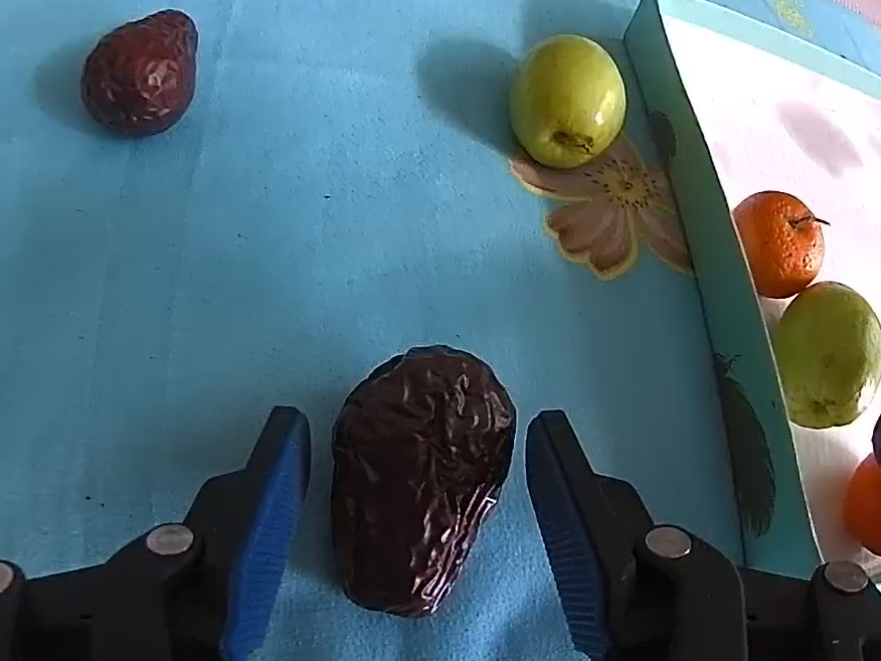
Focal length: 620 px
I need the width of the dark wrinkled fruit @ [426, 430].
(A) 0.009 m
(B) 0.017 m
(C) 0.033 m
C
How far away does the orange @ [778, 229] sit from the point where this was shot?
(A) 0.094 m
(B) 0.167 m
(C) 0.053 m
B
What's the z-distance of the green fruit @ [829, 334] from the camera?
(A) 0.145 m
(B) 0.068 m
A
